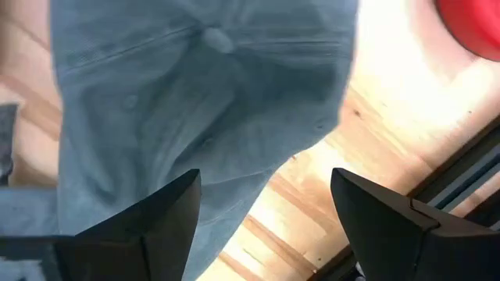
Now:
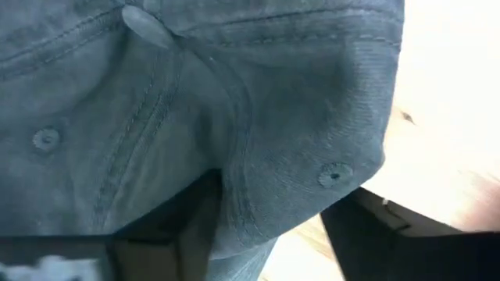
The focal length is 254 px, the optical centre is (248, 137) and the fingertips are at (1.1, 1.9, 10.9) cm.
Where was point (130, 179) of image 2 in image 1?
[176, 134]
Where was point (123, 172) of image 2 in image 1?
[173, 129]
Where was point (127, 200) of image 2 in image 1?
[171, 147]
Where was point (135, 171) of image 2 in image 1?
[179, 129]
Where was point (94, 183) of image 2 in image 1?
[153, 135]
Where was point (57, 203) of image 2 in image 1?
[132, 143]
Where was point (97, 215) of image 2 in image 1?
[153, 154]
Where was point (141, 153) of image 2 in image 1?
[185, 117]
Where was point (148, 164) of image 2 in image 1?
[188, 125]
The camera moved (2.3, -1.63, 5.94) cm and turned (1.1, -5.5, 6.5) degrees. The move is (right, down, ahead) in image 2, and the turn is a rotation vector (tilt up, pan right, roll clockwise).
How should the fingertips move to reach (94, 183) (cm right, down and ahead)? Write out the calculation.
Same point in image 1: (153, 135)
Lens distortion: small
Without the rotation = (153, 135) rotated by (-1.1, 5.5, -6.5) degrees = (180, 149)
Shift in x = 180 − 94 = 86 px
Pixels from centre = 180 − 248 = -68 px
Depth = (focal length × move right − pixels from centre × move ahead) ÷ shift = (254 × 2.3 − (-68) × 5.94) ÷ 86 = (584.2 − (-403.92)) ÷ 86 = 988.12 ÷ 86 = 11.5 cm
Right of the camera = (x − centre x) × depth ÷ focal length = (94 − 248) × 11.5 ÷ 254 = -7.0 cm
Down from the camera = (y − centre y) × depth ÷ focal length = (183 − 137) × 11.5 ÷ 254 = 2.1 cm
Offset = (right, down, depth) − fingertips = (-7.0, 2.1, 11.5) − (1.1, 1.9, 10.9) = (-8.1, 0.2, 0.6) cm
If I closed now, would that point be between the fingertips? no
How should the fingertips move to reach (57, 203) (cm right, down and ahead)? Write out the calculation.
Same point in image 1: (132, 143)
Lens distortion: small
Without the rotation = (132, 143) rotated by (-1.1, 5.5, -6.5) degrees = (162, 159)
Shift in x = 162 − 57 = 105 px
Pixels from centre = 162 − 248 = -86 px
Depth = (focal length × move right − pixels from centre × move ahead) ÷ shift = (254 × 2.3 − (-86) × 5.94) ÷ 105 = (584.2 − (-510.84)) ÷ 105 = 1095.04 ÷ 105 = 10.4 cm
Right of the camera = (x − centre x) × depth ÷ focal length = (57 − 248) × 10.4 ÷ 254 = -7.8 cm
Down from the camera = (y − centre y) × depth ÷ focal length = (203 − 137) × 10.4 ÷ 254 = 2.7 cm
Offset = (right, down, depth) − fingertips = (-7.8, 2.7, 10.4) − (1.1, 1.9, 10.9) = (-8.9, 0.8, -0.5) cm
If I closed now, would that point be between the fingertips? no
